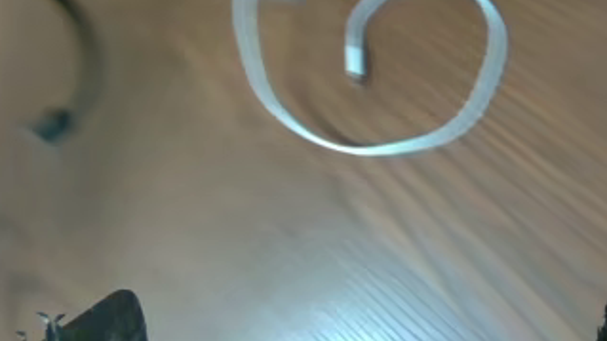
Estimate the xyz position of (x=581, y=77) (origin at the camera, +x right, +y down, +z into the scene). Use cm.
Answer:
(14.5, -4.8, 30.6)

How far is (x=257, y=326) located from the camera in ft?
1.265

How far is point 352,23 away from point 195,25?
0.420ft

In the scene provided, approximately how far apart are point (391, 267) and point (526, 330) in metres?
0.079

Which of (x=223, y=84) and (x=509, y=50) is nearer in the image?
(x=509, y=50)

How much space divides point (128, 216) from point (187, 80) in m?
0.104

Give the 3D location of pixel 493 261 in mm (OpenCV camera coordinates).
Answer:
(100, 47, 318)

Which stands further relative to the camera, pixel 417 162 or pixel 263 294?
pixel 263 294

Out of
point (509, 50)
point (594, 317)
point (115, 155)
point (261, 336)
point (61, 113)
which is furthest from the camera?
point (61, 113)

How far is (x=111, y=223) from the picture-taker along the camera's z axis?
0.459 m

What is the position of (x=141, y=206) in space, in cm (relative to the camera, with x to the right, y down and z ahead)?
(-11.1, 2.4, 44.7)

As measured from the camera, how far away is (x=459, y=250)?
32.8 cm

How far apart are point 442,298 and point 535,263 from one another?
0.053 metres

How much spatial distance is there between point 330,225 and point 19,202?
0.912 ft

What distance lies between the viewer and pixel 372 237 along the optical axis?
0.355 meters

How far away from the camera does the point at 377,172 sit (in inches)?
14.10

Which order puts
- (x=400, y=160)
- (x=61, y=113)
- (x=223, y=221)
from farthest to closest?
(x=61, y=113) > (x=223, y=221) > (x=400, y=160)

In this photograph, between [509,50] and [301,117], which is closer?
[509,50]

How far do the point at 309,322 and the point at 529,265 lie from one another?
0.132m

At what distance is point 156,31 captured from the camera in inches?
18.27

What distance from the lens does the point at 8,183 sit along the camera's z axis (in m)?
0.522

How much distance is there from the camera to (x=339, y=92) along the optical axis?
37.8cm

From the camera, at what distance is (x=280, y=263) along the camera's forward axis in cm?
38.3
